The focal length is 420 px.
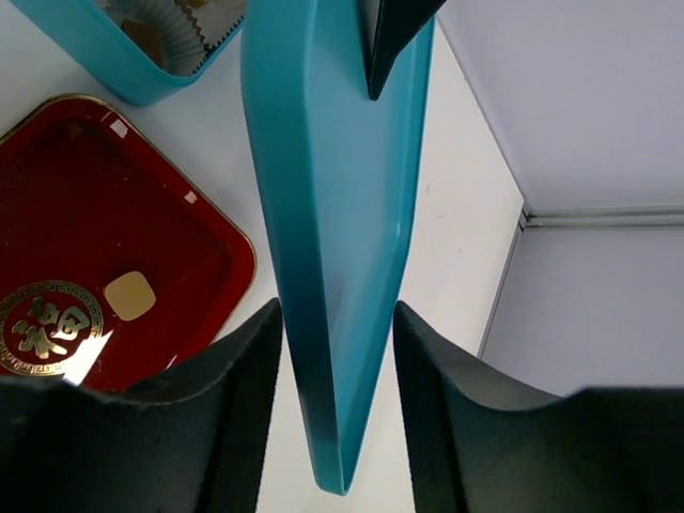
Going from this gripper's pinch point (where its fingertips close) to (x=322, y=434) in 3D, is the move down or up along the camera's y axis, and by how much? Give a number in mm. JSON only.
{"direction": "down", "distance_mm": 43}

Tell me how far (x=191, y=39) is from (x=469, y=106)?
1.424 feet

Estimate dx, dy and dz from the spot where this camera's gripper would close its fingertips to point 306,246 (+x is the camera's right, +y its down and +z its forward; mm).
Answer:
(-5, -20, -56)

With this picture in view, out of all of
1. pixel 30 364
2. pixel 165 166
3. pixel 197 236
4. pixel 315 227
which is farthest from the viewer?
pixel 197 236

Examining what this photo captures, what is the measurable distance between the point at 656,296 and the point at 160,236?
684mm

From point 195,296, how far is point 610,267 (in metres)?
0.664

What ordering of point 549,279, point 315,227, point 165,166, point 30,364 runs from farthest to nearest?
point 549,279 → point 165,166 → point 30,364 → point 315,227

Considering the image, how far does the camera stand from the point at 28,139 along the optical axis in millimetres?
222

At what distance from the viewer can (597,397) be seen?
0.035 m

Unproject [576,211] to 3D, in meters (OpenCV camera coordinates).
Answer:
(0.420, -0.081, 0.749)

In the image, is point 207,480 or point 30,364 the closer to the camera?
point 207,480

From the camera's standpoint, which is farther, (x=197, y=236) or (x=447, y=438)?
(x=197, y=236)

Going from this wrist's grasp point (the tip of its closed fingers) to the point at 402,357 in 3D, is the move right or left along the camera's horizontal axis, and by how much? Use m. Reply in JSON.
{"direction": "right", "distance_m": 0.019}

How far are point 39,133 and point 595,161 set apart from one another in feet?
2.302

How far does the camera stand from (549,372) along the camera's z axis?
2.135ft

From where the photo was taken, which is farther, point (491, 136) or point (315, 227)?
point (491, 136)

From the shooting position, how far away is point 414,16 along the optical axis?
11.3cm

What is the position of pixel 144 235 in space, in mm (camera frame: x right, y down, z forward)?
(-130, -13, 273)

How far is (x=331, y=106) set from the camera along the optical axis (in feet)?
0.382

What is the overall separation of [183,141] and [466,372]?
27.0 cm

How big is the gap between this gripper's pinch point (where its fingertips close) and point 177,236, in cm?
18.1

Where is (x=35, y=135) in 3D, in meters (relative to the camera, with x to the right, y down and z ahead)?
(-0.167, -0.066, 0.225)

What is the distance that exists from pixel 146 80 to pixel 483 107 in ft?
1.759

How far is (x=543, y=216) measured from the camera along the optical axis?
0.789m

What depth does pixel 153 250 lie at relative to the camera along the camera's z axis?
27.7cm

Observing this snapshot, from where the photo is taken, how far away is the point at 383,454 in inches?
18.80

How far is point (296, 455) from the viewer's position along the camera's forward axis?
1.249 feet
